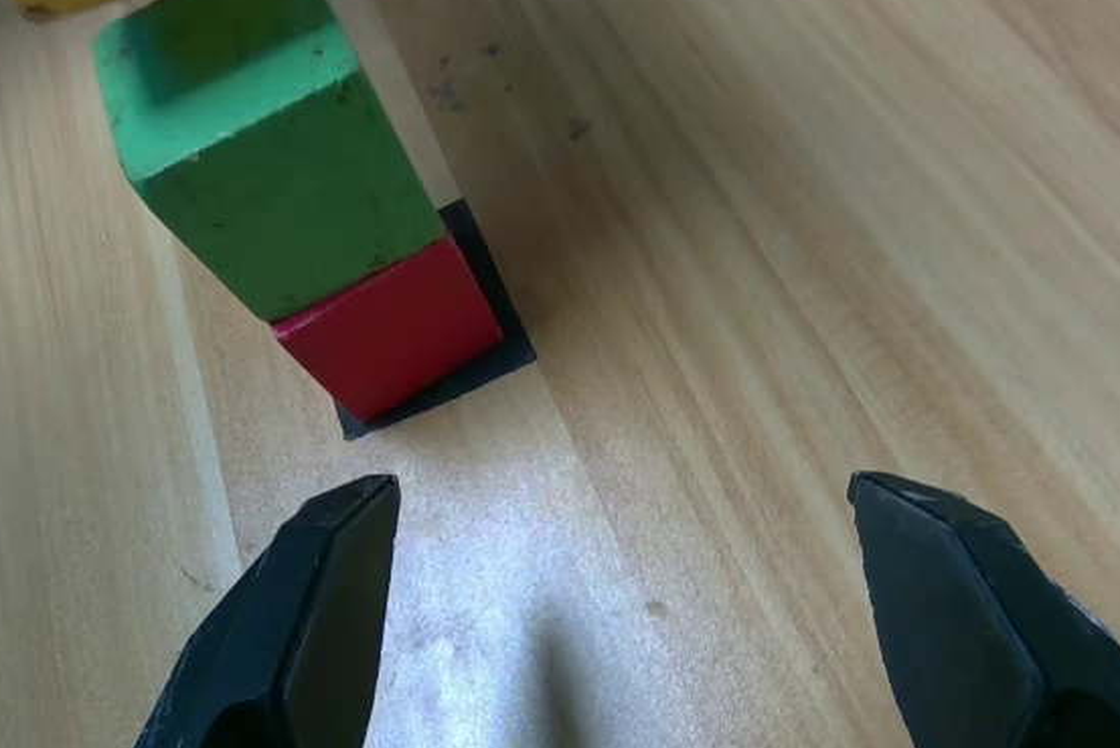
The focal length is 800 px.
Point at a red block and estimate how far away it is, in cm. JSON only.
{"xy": [397, 331], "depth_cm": 16.8}
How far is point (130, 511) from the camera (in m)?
0.194
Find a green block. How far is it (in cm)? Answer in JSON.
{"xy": [258, 142], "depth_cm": 12.2}
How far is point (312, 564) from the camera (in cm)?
9.7
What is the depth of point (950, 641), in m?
0.094
